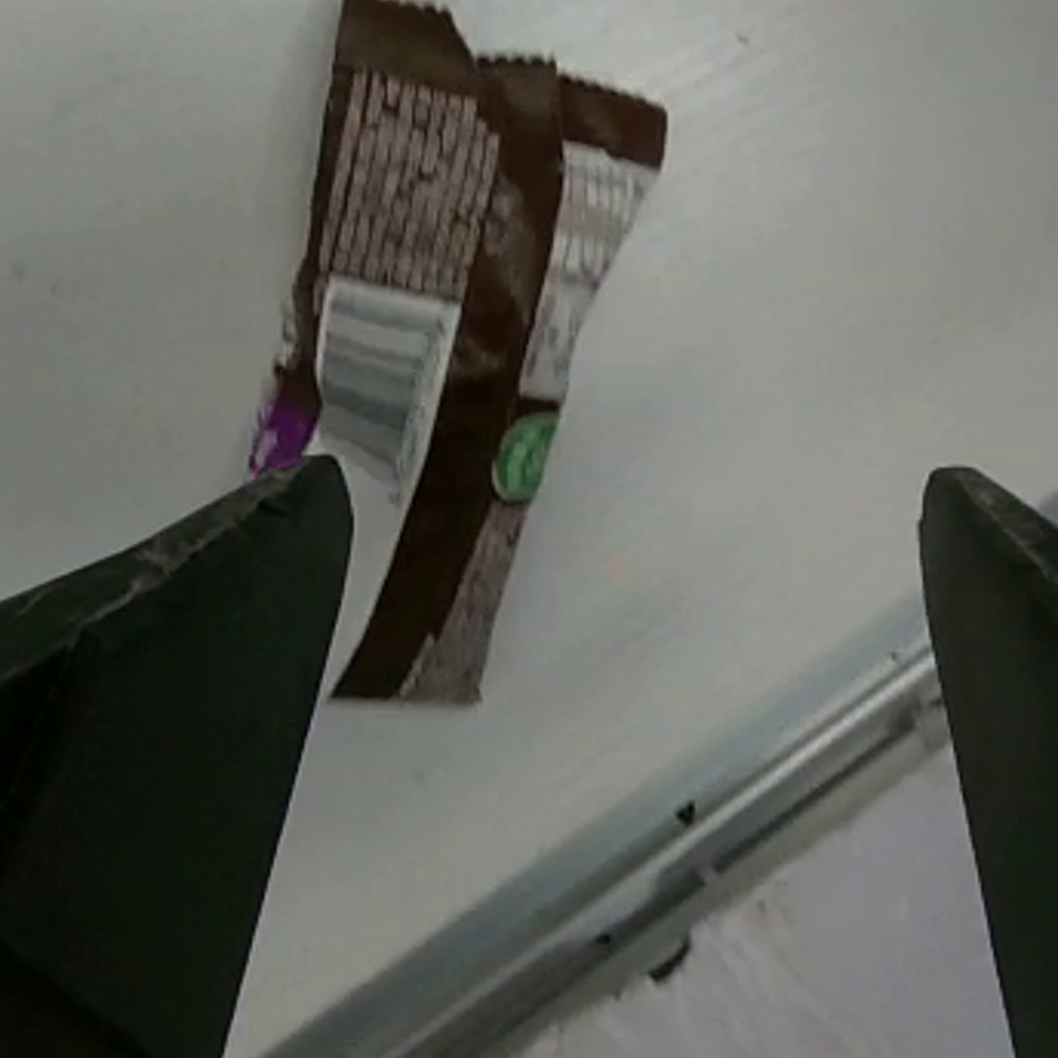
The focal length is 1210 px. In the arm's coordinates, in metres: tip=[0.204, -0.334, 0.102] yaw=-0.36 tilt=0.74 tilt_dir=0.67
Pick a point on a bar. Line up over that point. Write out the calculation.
Bar: pixel (450, 376)
Spot straight below the gripper: (491, 372)
Error right in the picture: about -0.006 m
Error up in the picture: about 0.000 m
Picture right, in the arm's axes = (cos(yaw), sin(yaw)) = (cos(-0.36), sin(-0.36)) = (0.936, -0.352)
Picture up, in the arm's axes = (-sin(yaw), cos(yaw)) = (0.352, 0.936)
Move = error right * picture right + error up * picture up = -0.006 * (0.936, -0.352) + 0.000 * (0.352, 0.936) = (-0.006, 0.002) m
Goal = tip + move = (0.204, -0.334) + (-0.006, 0.002) = (0.198, -0.332) m
Length of the move = sqrt((-0.006)^2 + 0.002^2) = 0.006 m
Already lined up (within 0.02 m)? 0.006 < 0.02, so yes
